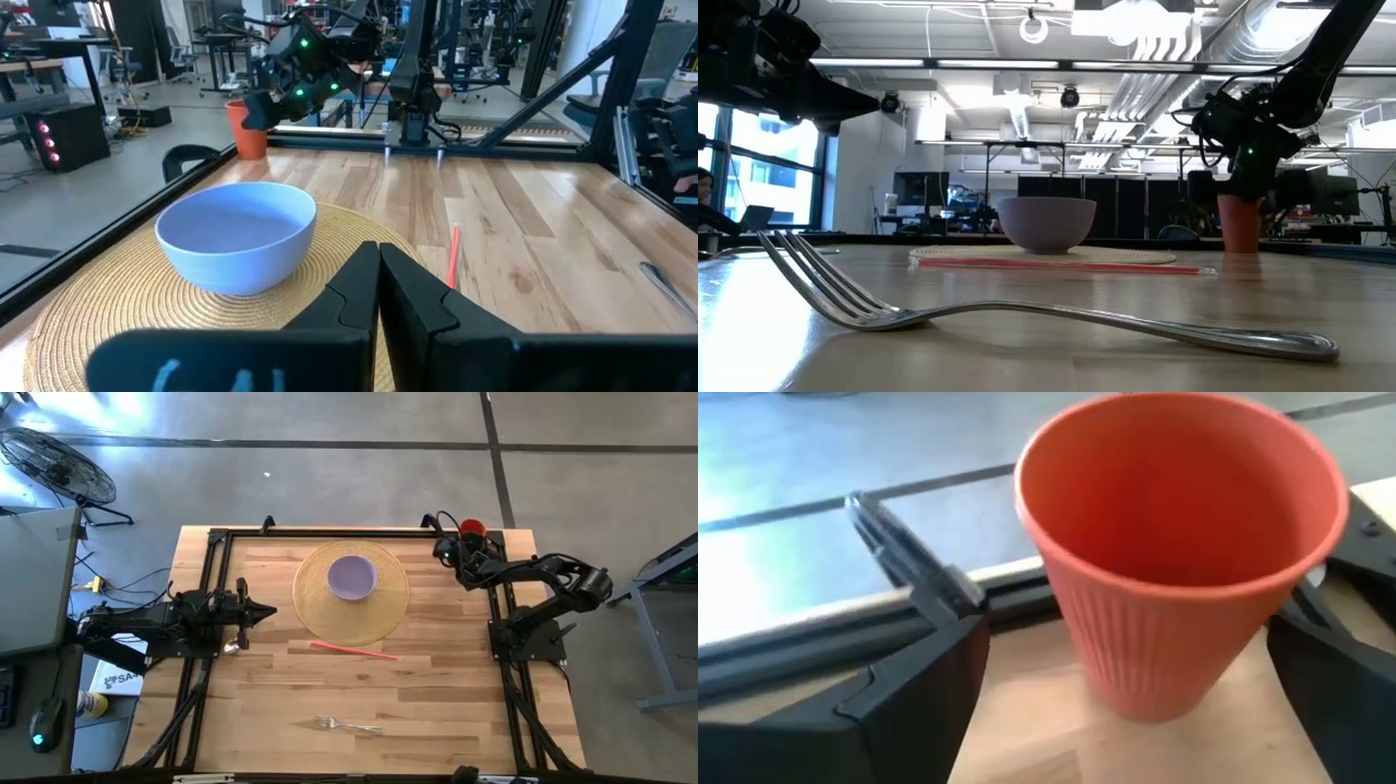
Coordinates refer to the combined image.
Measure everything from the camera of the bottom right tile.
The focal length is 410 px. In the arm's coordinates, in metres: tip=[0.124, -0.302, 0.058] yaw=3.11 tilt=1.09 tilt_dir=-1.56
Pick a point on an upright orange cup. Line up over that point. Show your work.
Upright orange cup: at (1180, 541)
Where the gripper would land: (1136, 676)
Error right in the picture ≈ 0.020 m
Error up in the picture ≈ 0.048 m
Picture right, in the arm's axes = (cos(yaw), sin(yaw)) = (cos(3.11), sin(3.11)) = (-1.000, 0.032)
Picture up, in the arm's axes = (-sin(yaw), cos(yaw)) = (-0.032, -1.000)
Move = error right × picture right + error up × picture up = 0.020 × (-1.000, 0.032) + 0.048 × (-0.032, -1.000) = (-0.022, -0.047) m
New position = tip + move = (0.124, -0.302) + (-0.022, -0.047) = (0.102, -0.349) m
Distance to move = √((-0.022)² + (-0.047)²) = 0.052 m
Already lined up (within 0.02 m)? 0.052 ≥ 0.02, so no
